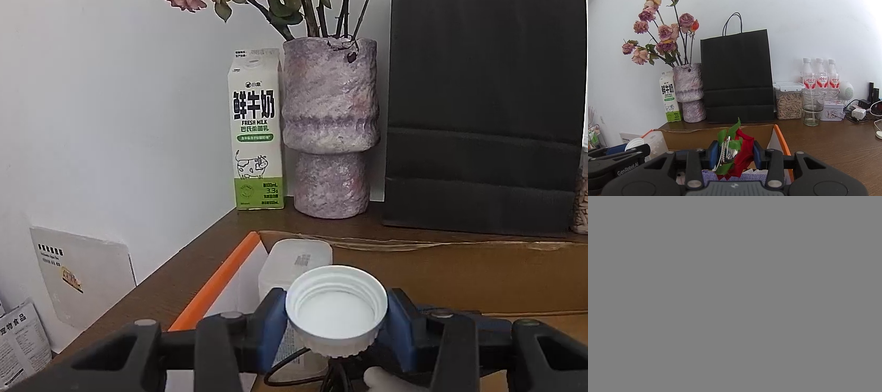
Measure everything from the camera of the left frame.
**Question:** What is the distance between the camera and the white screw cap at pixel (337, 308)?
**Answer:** 140 mm.

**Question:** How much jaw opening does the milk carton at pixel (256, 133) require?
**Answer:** It's about 74 mm across.

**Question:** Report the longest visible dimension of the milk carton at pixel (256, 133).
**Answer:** It measures roughly 234 mm.

